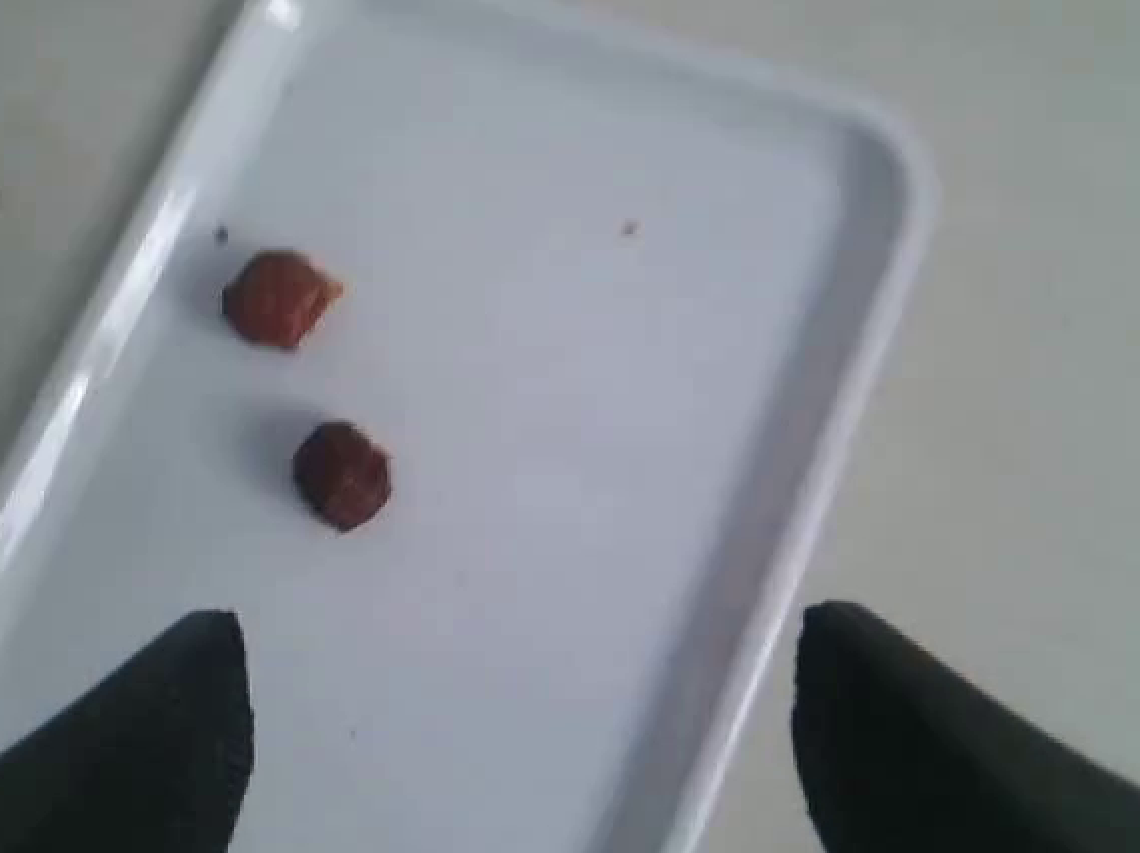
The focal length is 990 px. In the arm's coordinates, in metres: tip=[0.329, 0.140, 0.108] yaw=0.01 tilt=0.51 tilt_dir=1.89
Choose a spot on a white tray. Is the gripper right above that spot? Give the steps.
White tray: pixel (505, 673)
Spot straight below the gripper: (594, 606)
Offset right in the image ≈ -0.022 m
Offset up in the image ≈ -0.017 m
Image right, in the arm's axes = (cos(yaw), sin(yaw)) = (cos(0.01), sin(0.01)) = (1.000, 0.010)
Image up, in the arm's axes = (-sin(yaw), cos(yaw)) = (-0.010, 1.000)
Move = offset right × image right + offset up × image up = -0.022 × (1.000, 0.010) + (-0.017) × (-0.010, 1.000) = (-0.022, -0.017) m
New position = tip + move = (0.329, 0.140) + (-0.022, -0.017) = (0.307, 0.123) m
Distance to move = √((-0.022)² + (-0.017)²) = 0.028 m
Lined up (within 0.02 m)? 0.028 ≥ 0.02, so no
